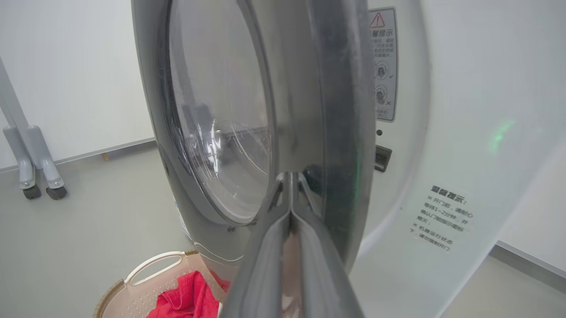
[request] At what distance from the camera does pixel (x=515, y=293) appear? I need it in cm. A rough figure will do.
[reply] I'd say 54 centimetres.
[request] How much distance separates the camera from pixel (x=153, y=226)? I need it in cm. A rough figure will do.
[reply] 73 centimetres, roughly.
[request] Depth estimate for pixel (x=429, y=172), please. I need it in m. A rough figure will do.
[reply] Looks like 0.15 metres.
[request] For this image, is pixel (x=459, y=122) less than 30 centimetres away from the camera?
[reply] Yes.
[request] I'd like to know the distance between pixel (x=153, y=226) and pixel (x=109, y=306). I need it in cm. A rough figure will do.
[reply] About 39 centimetres.
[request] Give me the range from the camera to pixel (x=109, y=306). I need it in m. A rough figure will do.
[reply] Estimated at 0.37 metres.
